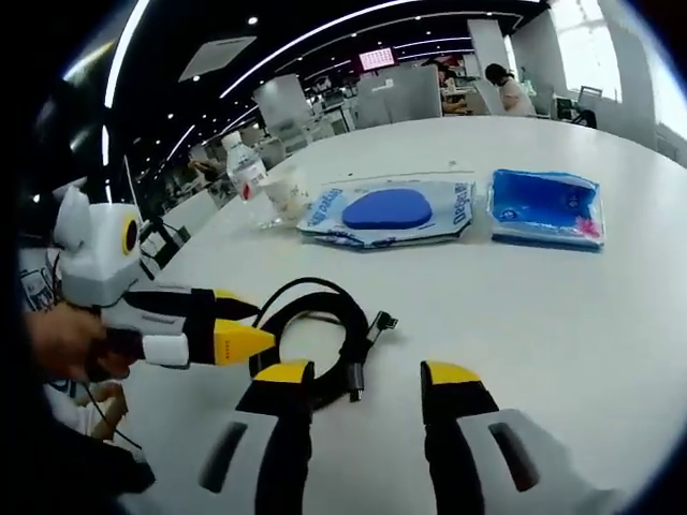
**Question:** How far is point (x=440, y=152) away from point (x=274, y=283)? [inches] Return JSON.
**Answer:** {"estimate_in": 15.9}

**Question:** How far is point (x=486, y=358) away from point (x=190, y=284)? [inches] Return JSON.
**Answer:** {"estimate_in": 18.1}

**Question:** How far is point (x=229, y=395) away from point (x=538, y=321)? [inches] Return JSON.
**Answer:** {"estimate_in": 10.6}

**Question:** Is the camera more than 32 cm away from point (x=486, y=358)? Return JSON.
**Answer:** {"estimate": false}

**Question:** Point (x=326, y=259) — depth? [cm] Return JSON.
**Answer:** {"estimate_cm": 26.0}

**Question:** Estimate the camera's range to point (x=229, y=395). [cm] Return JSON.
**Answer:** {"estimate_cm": 15.7}

